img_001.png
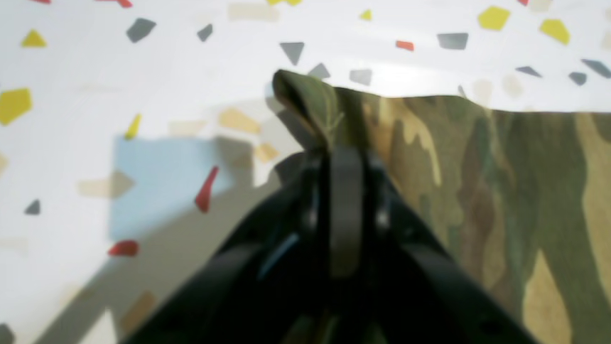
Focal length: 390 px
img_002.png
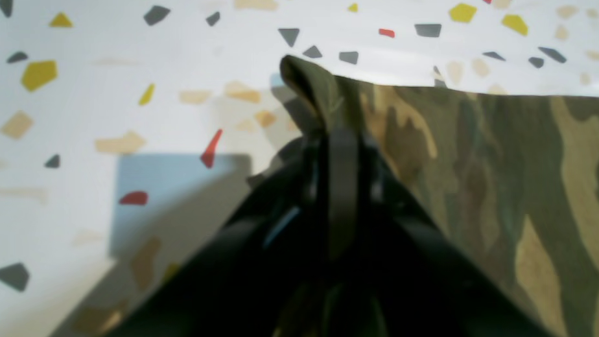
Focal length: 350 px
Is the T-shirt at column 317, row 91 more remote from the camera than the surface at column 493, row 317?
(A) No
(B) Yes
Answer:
(B) Yes
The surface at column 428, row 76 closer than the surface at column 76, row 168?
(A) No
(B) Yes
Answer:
(A) No
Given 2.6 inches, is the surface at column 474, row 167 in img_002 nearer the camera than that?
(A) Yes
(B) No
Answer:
(B) No
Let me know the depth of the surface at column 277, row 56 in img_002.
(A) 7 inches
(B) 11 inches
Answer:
(A) 7 inches
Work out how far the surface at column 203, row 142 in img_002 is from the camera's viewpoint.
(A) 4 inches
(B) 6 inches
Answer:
(B) 6 inches
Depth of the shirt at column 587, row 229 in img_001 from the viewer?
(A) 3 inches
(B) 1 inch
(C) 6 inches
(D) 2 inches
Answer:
(C) 6 inches
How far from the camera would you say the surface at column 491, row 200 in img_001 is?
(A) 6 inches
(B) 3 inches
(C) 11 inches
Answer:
(A) 6 inches
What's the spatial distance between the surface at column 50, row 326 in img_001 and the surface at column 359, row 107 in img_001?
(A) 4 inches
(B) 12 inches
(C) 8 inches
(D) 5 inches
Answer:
(D) 5 inches
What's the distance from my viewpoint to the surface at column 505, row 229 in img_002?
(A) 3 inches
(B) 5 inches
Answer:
(B) 5 inches
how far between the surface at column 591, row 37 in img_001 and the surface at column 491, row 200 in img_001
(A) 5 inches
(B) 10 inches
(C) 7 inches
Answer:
(A) 5 inches
